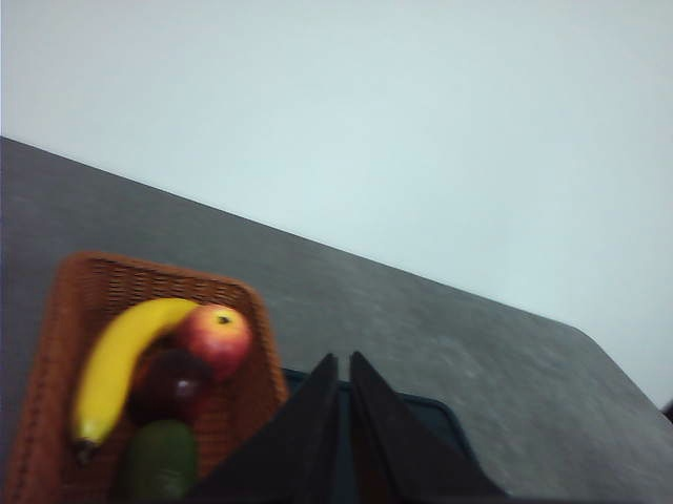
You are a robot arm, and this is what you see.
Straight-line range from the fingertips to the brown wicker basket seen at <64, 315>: 35 cm.
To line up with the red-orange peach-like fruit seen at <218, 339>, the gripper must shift left.
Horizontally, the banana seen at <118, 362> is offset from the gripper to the left.
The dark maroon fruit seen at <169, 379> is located 30 cm from the end effector's fingertips.
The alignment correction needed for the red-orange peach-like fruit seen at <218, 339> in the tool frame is 12 cm left and 16 cm down.
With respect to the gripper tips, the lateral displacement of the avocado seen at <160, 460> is 12 cm left.
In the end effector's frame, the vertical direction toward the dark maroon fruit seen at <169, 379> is down.
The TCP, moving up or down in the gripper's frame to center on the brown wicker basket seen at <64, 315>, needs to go 11 cm down.
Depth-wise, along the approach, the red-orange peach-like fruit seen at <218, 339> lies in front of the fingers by 27 cm.
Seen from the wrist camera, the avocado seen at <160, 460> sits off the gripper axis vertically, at 17 cm down.
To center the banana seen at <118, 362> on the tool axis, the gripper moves 19 cm left and 15 cm down.
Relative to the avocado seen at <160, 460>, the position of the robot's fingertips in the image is higher.
